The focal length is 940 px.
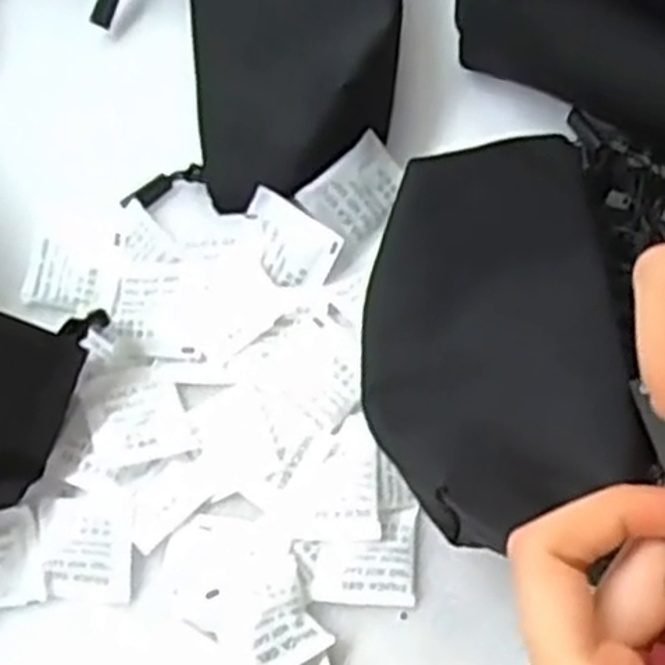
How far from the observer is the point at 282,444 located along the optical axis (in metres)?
0.38

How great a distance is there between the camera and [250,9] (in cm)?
42.5

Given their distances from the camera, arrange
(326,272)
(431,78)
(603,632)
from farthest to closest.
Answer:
1. (431,78)
2. (326,272)
3. (603,632)

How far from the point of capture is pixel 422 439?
0.32 metres

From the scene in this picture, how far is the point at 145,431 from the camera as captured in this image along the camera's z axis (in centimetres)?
39.5

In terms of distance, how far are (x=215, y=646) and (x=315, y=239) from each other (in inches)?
6.70

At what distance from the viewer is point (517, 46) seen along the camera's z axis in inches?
15.42

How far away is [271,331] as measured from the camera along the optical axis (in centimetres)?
39.6

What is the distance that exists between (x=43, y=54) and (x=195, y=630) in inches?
10.63

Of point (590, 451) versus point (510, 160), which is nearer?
point (590, 451)

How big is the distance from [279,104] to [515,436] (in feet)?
0.58

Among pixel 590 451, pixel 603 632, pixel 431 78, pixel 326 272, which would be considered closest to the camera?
pixel 603 632

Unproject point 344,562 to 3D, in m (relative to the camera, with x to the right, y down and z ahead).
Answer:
(0.005, 0.093, 0.379)

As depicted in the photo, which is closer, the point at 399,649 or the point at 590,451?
the point at 590,451

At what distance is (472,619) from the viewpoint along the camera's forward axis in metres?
0.38

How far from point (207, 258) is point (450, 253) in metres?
0.11

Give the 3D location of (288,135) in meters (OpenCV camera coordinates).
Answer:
(-0.018, -0.082, 0.400)

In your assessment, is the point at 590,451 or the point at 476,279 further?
the point at 476,279

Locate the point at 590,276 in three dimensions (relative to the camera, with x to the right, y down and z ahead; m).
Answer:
(0.101, -0.022, 0.365)

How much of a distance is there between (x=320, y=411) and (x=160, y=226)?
0.359 feet

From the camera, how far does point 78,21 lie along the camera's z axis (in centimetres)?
44.8

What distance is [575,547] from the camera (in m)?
0.22
